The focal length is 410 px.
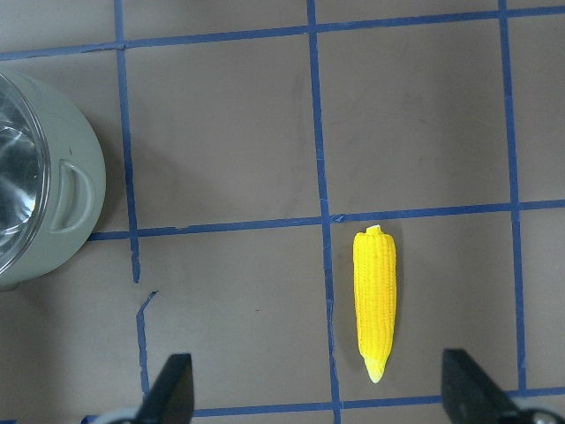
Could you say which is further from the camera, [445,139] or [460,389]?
[445,139]

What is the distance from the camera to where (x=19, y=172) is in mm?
480

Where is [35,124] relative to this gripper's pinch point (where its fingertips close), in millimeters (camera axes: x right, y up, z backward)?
(-243, 141, -220)

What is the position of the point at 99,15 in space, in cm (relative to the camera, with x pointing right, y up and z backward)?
(-23.1, 24.9, -51.2)

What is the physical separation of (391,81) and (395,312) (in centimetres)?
28.1

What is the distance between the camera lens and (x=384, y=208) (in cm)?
51.2

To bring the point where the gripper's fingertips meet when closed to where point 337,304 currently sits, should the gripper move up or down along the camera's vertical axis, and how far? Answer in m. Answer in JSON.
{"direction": "down", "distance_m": 0.057}

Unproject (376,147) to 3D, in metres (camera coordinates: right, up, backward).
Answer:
(0.115, 0.083, -0.509)

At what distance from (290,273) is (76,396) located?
0.320 meters

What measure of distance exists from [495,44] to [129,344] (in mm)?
593

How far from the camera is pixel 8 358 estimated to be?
0.529 m

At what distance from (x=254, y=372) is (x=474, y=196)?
1.161 feet

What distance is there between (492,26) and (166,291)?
1.713ft

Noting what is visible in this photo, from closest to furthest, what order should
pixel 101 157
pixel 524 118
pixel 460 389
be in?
pixel 460 389 → pixel 101 157 → pixel 524 118

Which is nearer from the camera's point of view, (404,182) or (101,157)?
(101,157)

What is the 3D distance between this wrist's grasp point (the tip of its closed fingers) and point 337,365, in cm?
38.8

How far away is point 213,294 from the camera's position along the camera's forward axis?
0.521 metres

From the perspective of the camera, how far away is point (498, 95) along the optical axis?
504mm

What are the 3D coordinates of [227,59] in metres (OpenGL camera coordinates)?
(-0.070, 0.192, -0.510)

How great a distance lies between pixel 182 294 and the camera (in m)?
0.522

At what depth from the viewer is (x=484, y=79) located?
50.3cm

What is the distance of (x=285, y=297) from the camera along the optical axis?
51.8 centimetres

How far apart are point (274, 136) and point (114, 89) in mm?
211

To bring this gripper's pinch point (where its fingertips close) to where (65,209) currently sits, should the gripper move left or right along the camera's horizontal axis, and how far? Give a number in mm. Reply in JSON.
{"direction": "left", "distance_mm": 228}

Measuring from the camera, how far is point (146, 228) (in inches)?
20.46

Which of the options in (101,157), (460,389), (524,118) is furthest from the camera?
(524,118)
